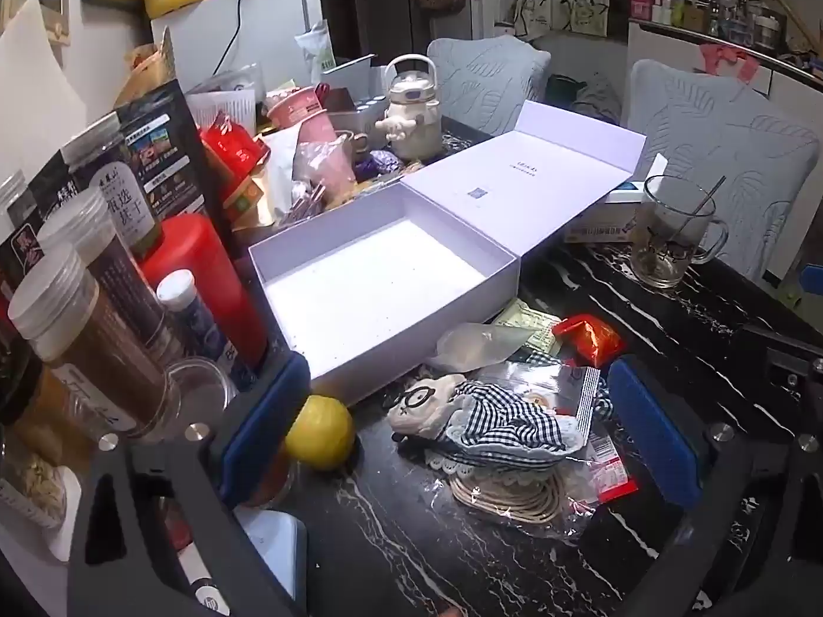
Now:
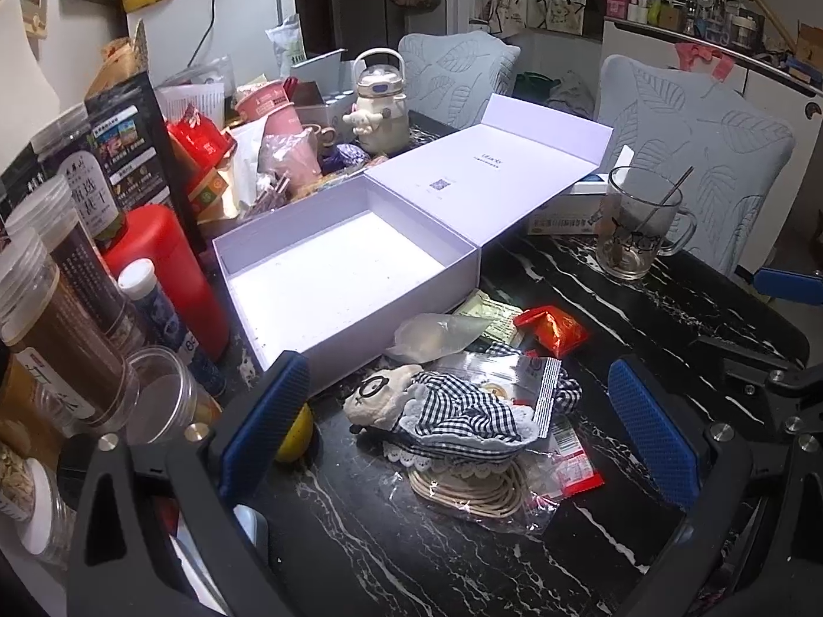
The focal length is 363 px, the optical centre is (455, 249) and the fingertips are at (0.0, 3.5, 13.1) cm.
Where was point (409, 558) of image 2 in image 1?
[448, 563]
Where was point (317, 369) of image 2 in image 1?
[358, 378]
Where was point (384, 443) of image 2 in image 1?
[426, 451]
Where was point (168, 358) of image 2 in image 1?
[209, 369]
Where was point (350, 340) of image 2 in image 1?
[393, 350]
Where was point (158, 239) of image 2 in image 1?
[196, 250]
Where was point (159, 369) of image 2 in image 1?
[198, 379]
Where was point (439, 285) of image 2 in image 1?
[479, 294]
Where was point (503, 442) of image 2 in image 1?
[549, 451]
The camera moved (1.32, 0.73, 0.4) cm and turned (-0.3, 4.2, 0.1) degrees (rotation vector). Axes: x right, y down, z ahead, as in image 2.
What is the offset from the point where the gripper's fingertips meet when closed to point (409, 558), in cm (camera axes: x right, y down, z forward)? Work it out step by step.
Match in image 1: (448, 563)
Lens distortion: too large to triangulate
Depth by eye ≈ 17.7 cm
Right of the camera ≈ -3.1 cm
Down from the camera ≈ 21.0 cm
Offset = (right, down, depth) − fingertips = (-3.1, 21.0, 17.7) − (0.0, 3.5, 13.1) = (-3.1, 17.5, 4.6) cm
Would closing now pinch that exact spot? no
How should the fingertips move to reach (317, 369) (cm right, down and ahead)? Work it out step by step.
Match in image 1: (358, 378)
Lens distortion: too large to triangulate
Depth by eye ≈ 26.8 cm
Right of the camera ≈ -11.2 cm
Down from the camera ≈ 9.8 cm
Offset = (right, down, depth) − fingertips = (-11.2, 9.8, 26.8) − (0.0, 3.5, 13.1) = (-11.2, 6.3, 13.7) cm
Would closing now pinch that exact spot? no
